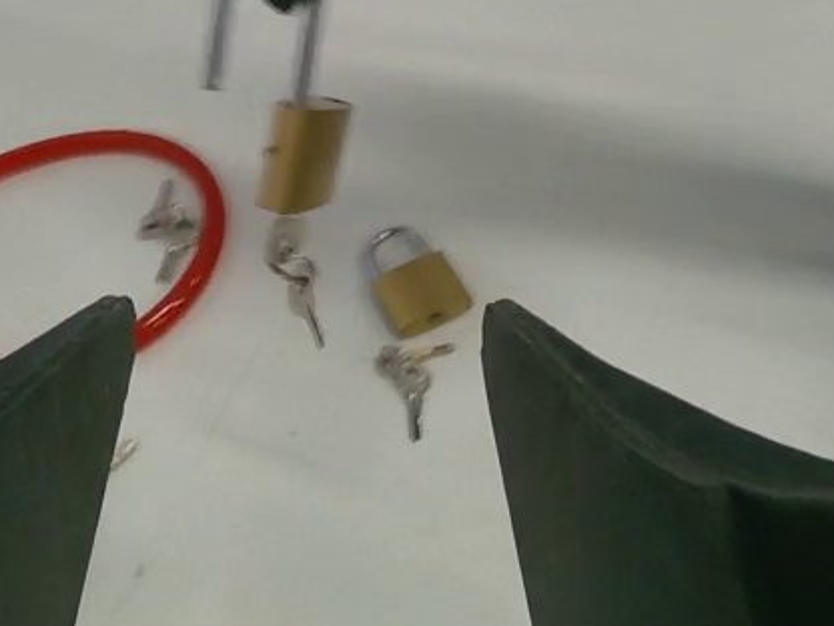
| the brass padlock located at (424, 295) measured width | 1.4 in |
